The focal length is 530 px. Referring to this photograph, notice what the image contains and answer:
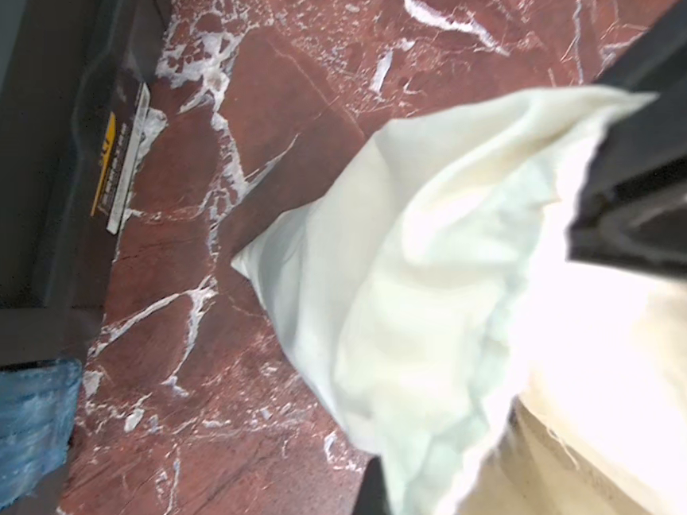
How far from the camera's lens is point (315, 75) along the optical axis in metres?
0.37

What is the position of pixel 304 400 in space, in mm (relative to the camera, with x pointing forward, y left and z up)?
(353, 22, -81)

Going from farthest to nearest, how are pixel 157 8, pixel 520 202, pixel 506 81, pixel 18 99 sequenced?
1. pixel 506 81
2. pixel 157 8
3. pixel 18 99
4. pixel 520 202

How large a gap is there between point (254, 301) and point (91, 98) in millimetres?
153

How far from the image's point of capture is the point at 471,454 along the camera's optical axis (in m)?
0.07

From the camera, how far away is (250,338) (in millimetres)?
352

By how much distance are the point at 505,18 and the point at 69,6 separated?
303mm

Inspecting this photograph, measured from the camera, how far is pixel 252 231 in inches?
14.05

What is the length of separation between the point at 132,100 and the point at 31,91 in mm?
106

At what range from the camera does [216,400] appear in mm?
348

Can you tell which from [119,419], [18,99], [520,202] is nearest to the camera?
[520,202]

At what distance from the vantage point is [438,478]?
7.7 cm

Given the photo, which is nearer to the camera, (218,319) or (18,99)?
(18,99)

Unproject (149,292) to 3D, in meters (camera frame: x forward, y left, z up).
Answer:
(0.348, 0.117, -0.018)

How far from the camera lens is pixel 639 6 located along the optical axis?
40.2 cm

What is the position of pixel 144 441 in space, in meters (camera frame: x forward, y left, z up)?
(0.343, 0.113, -0.097)

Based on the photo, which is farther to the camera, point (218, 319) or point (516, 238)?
point (218, 319)

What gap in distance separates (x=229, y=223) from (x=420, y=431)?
0.29 metres

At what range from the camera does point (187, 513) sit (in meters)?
0.34

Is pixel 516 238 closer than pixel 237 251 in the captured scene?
Yes

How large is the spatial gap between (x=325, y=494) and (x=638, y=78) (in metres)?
0.33

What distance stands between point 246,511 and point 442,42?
318mm

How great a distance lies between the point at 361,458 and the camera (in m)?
0.35
